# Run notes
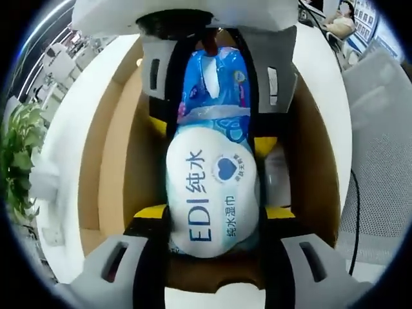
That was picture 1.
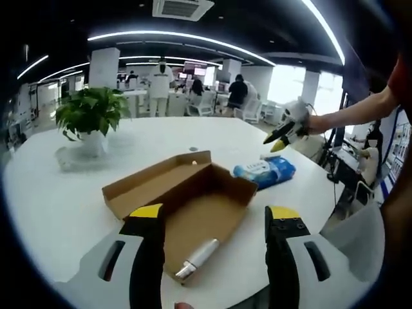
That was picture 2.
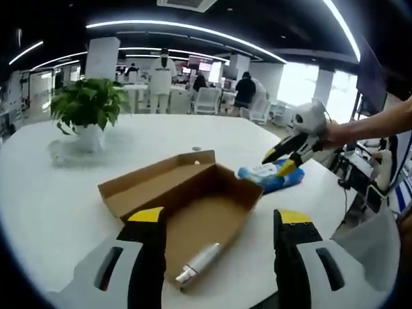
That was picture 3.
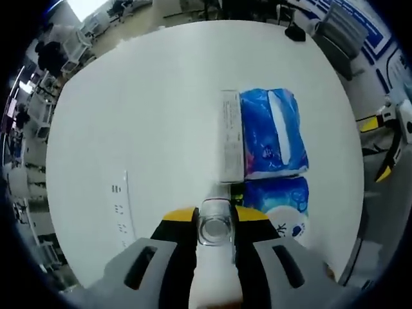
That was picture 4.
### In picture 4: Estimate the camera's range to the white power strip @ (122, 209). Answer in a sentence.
The picture puts the white power strip @ (122, 209) at a depth of 0.210 meters.

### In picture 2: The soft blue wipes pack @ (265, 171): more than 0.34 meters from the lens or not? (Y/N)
Y

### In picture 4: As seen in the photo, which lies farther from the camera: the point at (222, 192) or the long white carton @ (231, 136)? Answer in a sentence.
Comparing the long white carton @ (231, 136) and the point at (222, 192), the more distant object is the point at (222, 192).

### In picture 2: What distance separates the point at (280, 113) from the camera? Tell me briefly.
The point at (280, 113) sits 4.469 meters from the camera.

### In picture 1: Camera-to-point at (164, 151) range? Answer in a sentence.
In camera coordinates, the point at (164, 151) has a depth of 0.139 meters.

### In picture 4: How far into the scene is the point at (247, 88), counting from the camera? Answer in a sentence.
The point at (247, 88) lies at roughly 0.240 meters from the camera.

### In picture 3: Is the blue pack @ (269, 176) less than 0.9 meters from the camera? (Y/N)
Y

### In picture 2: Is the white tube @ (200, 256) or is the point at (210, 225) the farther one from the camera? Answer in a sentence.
From the camera's viewpoint, the farther of the white tube @ (200, 256) and the point at (210, 225) is the point at (210, 225).

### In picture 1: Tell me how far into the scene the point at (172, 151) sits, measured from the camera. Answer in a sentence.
Measured from the camera, the point at (172, 151) is 0.112 meters away.

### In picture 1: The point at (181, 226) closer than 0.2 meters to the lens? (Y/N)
Y

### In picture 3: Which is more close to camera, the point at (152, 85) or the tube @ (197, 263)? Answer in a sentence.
Of the point at (152, 85) and the tube @ (197, 263), the camera is closer to the tube @ (197, 263).

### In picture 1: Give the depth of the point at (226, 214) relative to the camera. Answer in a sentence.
Measured from the camera, the point at (226, 214) is 0.092 meters away.

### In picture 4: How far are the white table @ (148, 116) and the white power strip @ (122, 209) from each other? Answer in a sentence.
As the crow flies, the white table @ (148, 116) to the white power strip @ (122, 209) is 0.195 meters.

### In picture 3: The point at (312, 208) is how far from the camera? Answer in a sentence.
The picture puts the point at (312, 208) at a depth of 0.382 meters.

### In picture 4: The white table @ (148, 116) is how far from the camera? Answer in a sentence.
The range from the camera to the white table @ (148, 116) is 0.241 meters.

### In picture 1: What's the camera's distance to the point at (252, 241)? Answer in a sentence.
Measured from the camera, the point at (252, 241) is 0.092 meters away.

